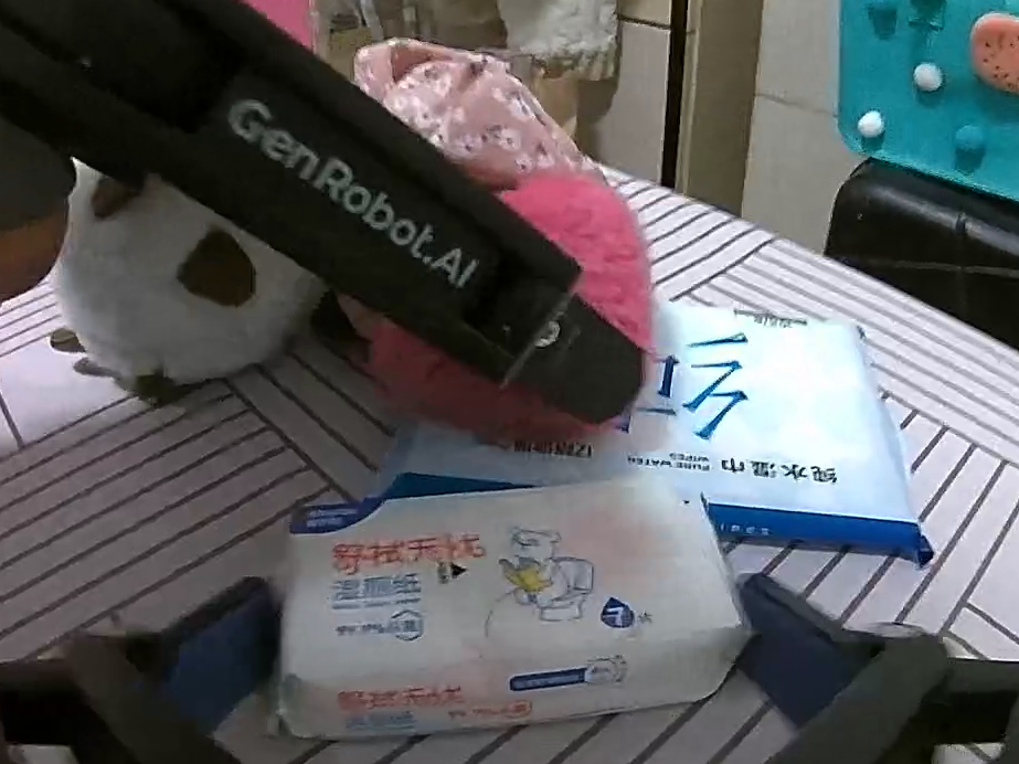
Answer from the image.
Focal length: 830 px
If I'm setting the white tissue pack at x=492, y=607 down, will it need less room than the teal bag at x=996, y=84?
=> yes
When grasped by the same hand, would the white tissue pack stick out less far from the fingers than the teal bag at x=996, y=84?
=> yes
